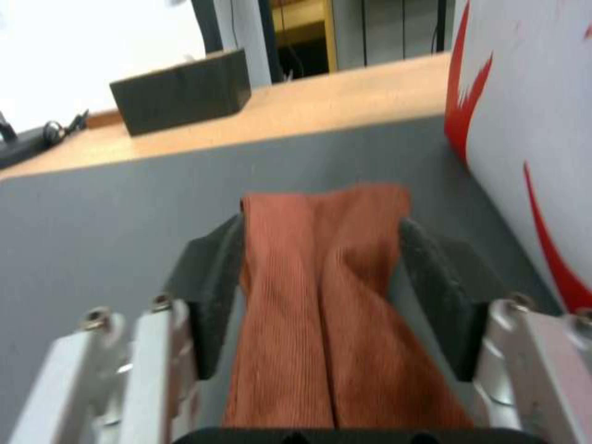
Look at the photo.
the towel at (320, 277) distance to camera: 0.151 meters
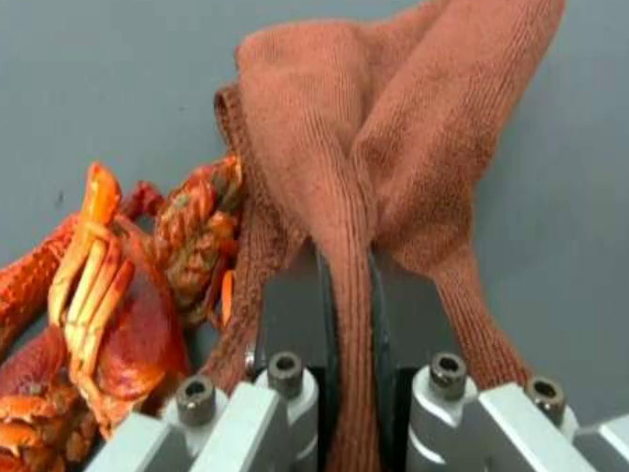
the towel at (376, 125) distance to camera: 0.153 meters
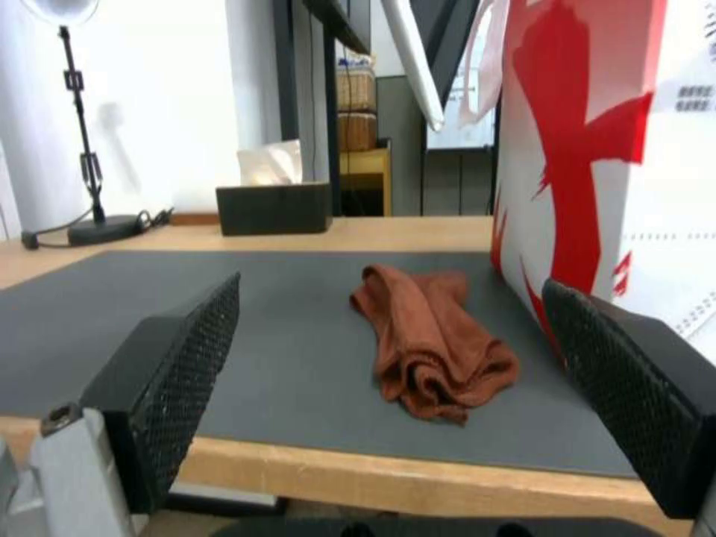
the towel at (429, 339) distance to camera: 0.280 meters
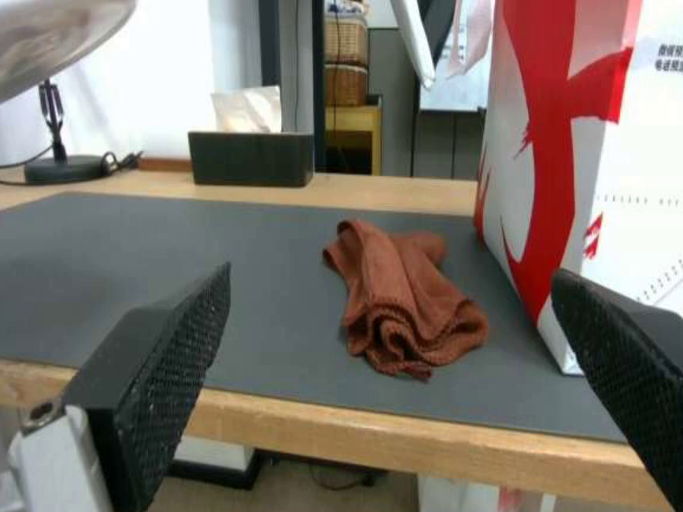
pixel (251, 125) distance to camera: 0.780 meters
